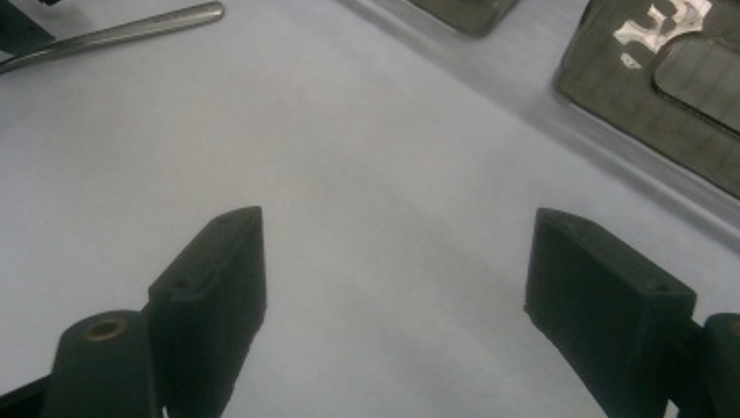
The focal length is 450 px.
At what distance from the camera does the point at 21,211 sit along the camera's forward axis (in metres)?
0.206

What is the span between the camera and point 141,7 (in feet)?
0.816

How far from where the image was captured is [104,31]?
24.2 cm

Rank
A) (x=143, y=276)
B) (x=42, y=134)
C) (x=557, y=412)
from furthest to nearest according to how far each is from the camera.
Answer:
1. (x=42, y=134)
2. (x=143, y=276)
3. (x=557, y=412)

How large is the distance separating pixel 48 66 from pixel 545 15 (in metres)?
0.266

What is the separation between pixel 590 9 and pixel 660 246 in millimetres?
99

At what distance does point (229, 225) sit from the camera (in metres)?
0.088

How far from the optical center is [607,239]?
8.4 cm

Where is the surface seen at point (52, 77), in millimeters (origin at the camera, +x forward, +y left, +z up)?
(234, 171, 71)

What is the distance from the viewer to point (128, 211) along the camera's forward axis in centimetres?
20.3

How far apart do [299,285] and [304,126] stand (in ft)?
0.252

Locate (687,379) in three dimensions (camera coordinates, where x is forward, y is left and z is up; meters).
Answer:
(0.067, -0.047, -0.025)

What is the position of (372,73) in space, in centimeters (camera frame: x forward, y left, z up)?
(22.5, -0.1, 6.8)

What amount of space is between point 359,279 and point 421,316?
0.096ft

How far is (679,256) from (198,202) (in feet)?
0.676

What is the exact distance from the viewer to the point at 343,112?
0.217 m

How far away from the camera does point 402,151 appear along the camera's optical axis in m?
0.208

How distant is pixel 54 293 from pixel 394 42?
0.651 feet

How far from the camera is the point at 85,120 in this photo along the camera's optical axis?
223 millimetres

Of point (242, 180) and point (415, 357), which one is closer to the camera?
point (415, 357)

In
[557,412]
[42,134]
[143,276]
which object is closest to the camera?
[557,412]

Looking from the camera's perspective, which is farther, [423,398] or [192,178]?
[192,178]
